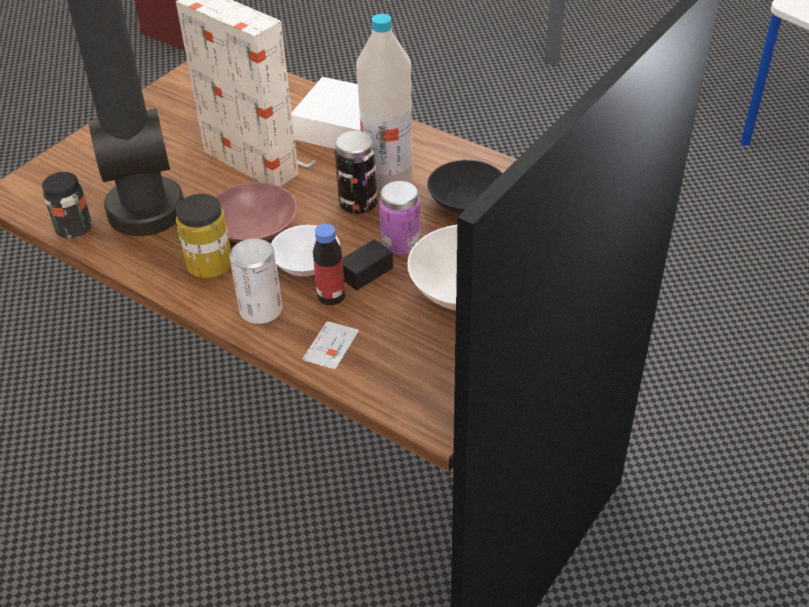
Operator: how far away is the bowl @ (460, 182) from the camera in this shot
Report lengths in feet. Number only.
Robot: 6.0
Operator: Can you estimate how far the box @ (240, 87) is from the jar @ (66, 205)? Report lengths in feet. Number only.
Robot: 1.1
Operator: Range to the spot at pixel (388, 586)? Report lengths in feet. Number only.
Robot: 6.9
